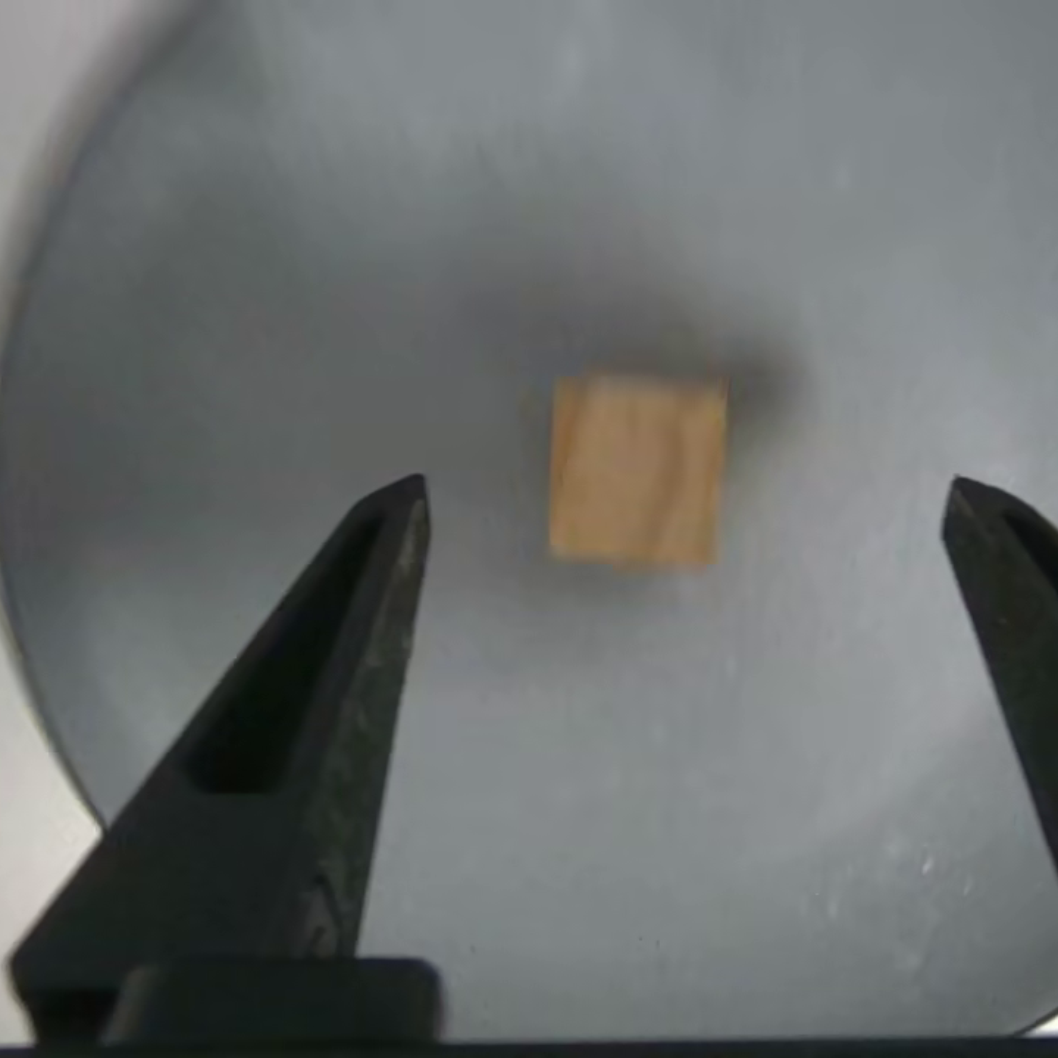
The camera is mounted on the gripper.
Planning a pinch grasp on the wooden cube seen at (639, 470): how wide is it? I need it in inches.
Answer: I'd estimate 1.1 inches.
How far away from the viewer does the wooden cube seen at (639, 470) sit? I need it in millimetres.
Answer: Approximately 159 millimetres.
